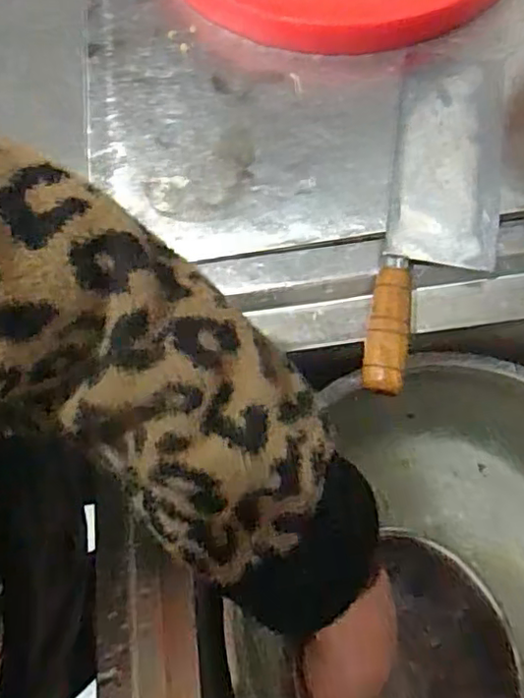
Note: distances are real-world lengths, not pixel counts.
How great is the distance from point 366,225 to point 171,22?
283mm

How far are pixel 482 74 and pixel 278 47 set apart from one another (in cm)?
18.8

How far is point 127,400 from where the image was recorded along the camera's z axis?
0.241 meters

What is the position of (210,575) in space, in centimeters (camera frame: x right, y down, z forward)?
(-2.4, 9.8, 31.3)

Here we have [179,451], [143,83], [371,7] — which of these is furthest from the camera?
[143,83]

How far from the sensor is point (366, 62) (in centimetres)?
51.9

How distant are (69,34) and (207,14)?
1.292 metres

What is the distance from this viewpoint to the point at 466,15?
0.516 meters

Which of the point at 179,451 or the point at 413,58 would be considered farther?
the point at 413,58

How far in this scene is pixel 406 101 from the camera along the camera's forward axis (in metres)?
0.505

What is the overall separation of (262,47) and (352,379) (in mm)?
324

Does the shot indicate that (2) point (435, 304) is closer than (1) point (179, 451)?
No

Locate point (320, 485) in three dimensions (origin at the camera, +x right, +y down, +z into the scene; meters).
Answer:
(0.026, 0.056, 0.298)

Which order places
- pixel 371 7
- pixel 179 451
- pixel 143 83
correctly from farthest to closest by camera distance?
pixel 143 83
pixel 371 7
pixel 179 451

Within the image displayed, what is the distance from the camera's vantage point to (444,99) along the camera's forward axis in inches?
19.74

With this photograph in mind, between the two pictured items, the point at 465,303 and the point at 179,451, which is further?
the point at 465,303

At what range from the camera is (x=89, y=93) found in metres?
0.532

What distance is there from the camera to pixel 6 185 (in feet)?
0.675

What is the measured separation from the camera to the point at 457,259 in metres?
0.475

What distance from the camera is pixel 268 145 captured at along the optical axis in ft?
1.667

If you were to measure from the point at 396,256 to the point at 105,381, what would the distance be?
0.296m

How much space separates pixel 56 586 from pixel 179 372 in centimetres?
42.9

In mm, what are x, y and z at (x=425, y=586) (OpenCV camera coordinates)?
(110, 151, 465)
